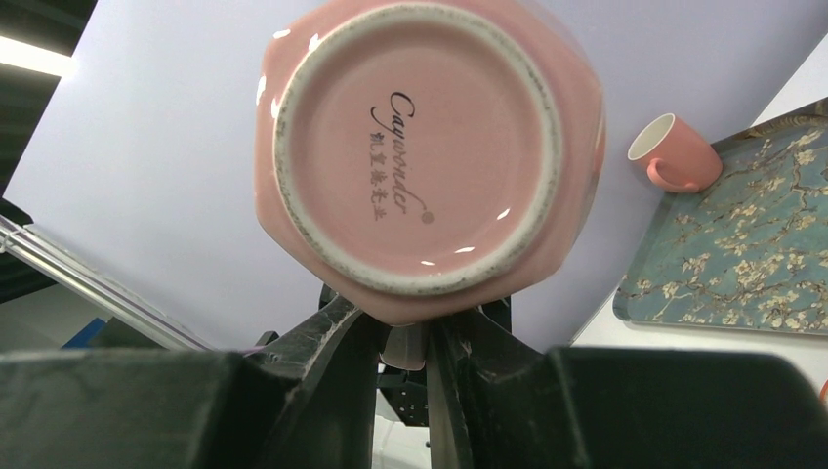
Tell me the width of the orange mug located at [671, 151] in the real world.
12.2 cm
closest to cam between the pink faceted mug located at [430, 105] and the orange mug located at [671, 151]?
the pink faceted mug
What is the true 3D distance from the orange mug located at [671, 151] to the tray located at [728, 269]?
18.1 cm
